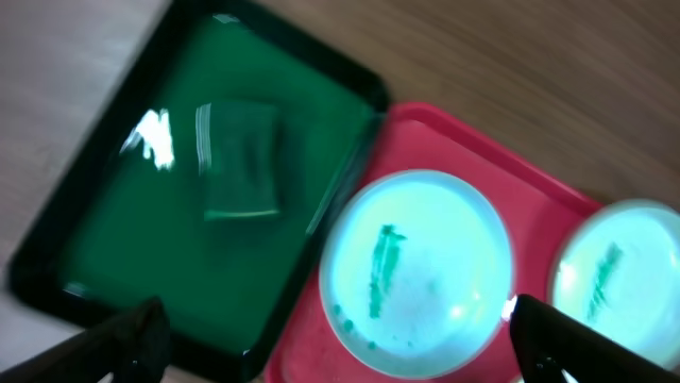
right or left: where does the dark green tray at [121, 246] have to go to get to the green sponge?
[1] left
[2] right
2
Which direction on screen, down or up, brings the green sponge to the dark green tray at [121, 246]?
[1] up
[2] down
2
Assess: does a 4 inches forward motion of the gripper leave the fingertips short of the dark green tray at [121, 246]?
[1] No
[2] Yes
2
